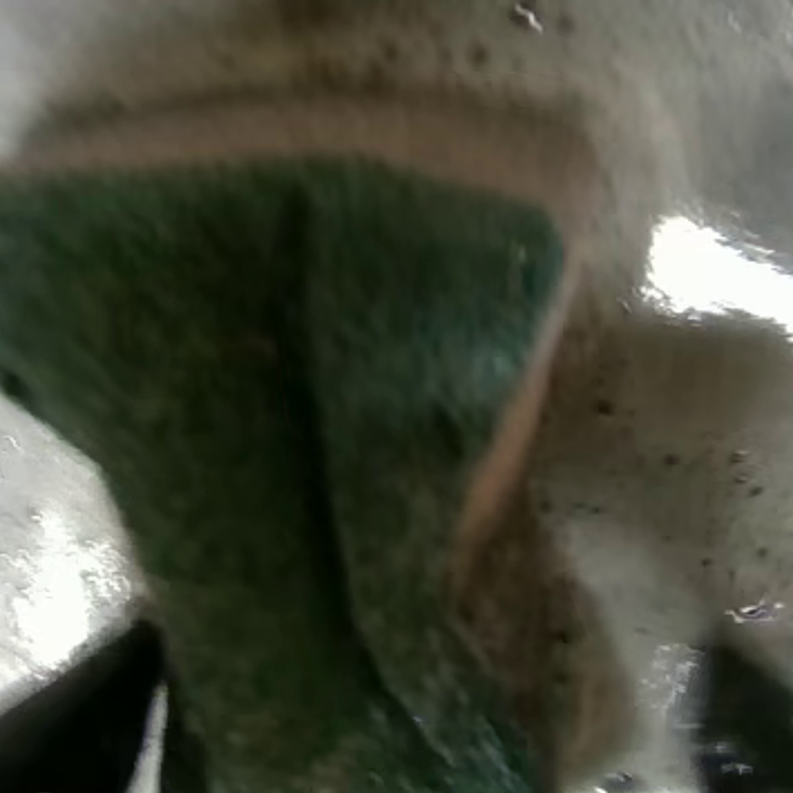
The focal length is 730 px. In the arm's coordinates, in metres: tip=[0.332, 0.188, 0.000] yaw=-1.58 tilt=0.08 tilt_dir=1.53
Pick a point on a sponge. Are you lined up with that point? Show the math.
Sponge: pixel (249, 282)
Spot straight below the gripper: (414, 660)
Error right in the image ≈ -0.015 m
Error up in the image ≈ 0.052 m
Image right, in the arm's axes = (cos(yaw), sin(yaw)) = (cos(-1.58), sin(-1.58)) = (-0.009, -1.000)
Image up, in the arm's axes = (-sin(yaw), cos(yaw)) = (1.000, -0.009)
Move = error right × image right + error up × image up = -0.015 × (-0.009, -1.000) + 0.052 × (1.000, -0.009) = (0.052, 0.015) m
Target = tip + move = (0.332, 0.188) + (0.052, 0.015) = (0.384, 0.203) m
Distance to move = √(0.052² + 0.015²) = 0.054 m
Lined up (within 0.02 m)? 0.054 ≥ 0.02, so no
